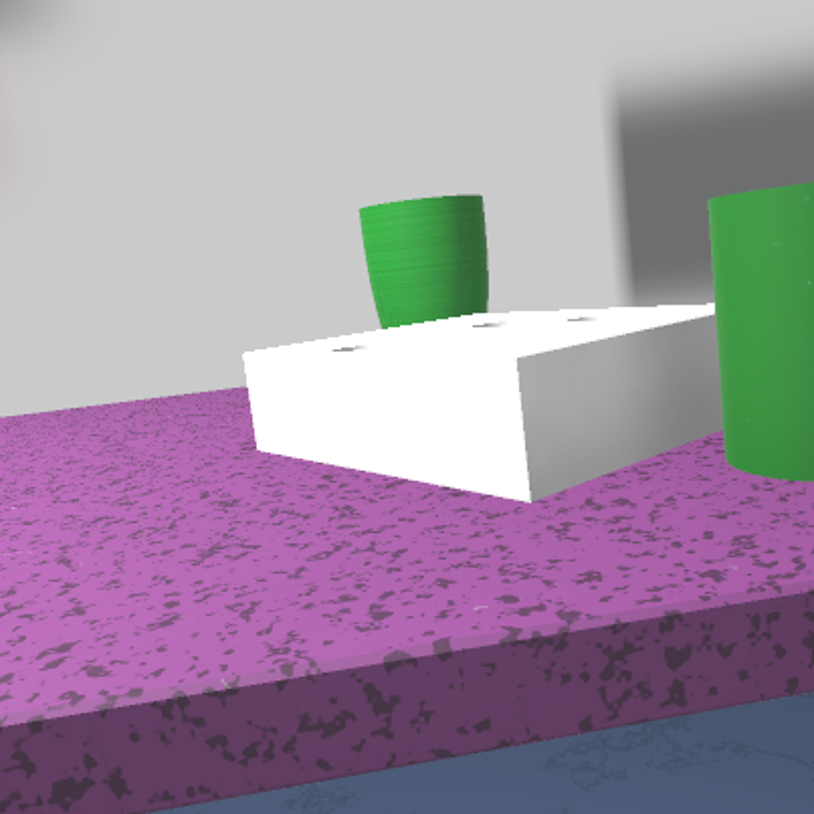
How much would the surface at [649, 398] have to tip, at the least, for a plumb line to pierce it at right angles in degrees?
90
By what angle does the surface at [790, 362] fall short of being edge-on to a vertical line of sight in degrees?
0
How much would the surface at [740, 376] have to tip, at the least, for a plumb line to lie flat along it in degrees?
0
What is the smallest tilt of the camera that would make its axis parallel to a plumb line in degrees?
81
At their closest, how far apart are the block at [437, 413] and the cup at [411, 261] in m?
0.07
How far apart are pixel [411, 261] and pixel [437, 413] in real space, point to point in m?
0.30
